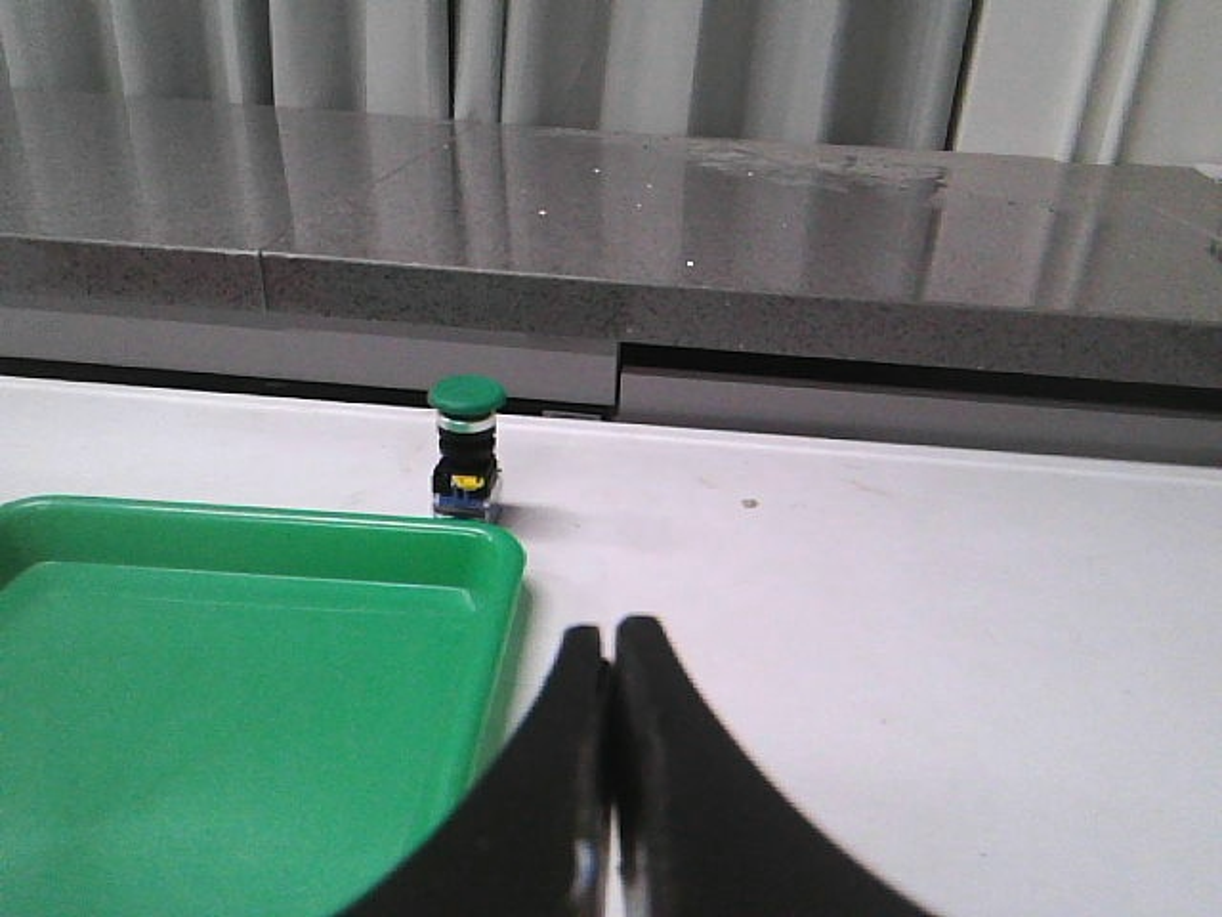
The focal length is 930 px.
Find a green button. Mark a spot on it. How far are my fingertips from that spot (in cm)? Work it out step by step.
Where the fingertips would meet: pixel (623, 692), depth ≈ 11.7 cm
Green button: pixel (461, 396), depth ≈ 45.5 cm
Ahead = object depth − fingertip depth = 45.5 − 11.7 = 33.8 cm
Right of the fingertips ≈ -7.7 cm
Down from the fingertips ≈ -5.2 cm
Total distance = √(ahead² + right² + down²) = √(33.8² + (-7.7)² + (-5.2)²) = 35.1 cm
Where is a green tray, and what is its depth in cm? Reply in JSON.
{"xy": [249, 696], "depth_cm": 37.4}
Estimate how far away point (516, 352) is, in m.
0.599
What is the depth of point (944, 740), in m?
0.371
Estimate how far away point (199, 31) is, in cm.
112.4
